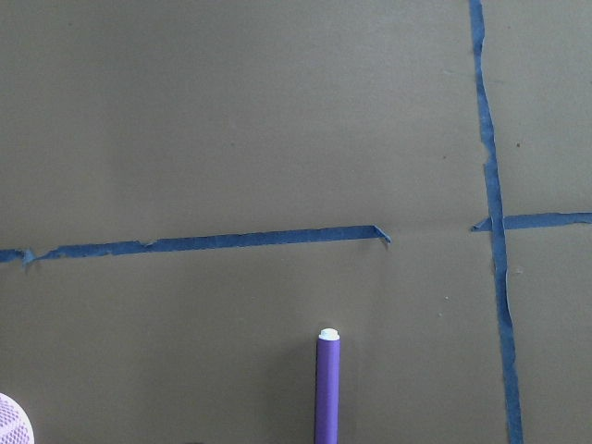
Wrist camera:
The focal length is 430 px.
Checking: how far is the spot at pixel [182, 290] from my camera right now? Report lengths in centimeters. 32.9 centimeters
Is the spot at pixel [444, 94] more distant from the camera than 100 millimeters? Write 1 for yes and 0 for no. 1
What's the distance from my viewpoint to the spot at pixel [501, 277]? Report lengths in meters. 0.315 meters
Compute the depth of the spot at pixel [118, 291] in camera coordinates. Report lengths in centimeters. 33.2 centimeters
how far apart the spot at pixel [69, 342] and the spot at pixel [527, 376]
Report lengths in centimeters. 34.4 centimeters
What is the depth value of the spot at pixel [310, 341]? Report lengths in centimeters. 32.0 centimeters
